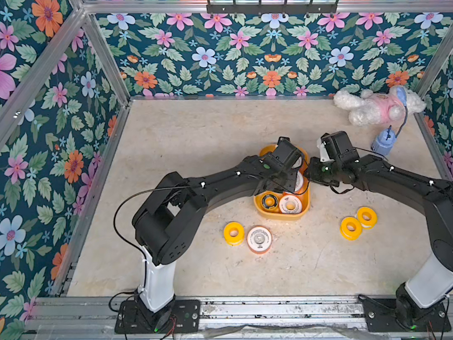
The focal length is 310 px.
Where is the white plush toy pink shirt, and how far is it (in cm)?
(365, 108), 105.5 cm
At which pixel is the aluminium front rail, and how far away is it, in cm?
(211, 307), 77.1 cm
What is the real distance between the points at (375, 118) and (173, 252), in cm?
82.2
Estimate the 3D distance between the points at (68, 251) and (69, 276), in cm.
9.4
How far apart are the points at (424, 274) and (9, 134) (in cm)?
89.6
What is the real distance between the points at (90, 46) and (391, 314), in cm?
118.7
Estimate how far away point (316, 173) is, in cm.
84.7
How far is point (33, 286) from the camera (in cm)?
77.6
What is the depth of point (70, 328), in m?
0.75
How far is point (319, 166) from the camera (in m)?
0.85
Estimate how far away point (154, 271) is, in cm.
54.0
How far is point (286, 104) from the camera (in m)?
1.21
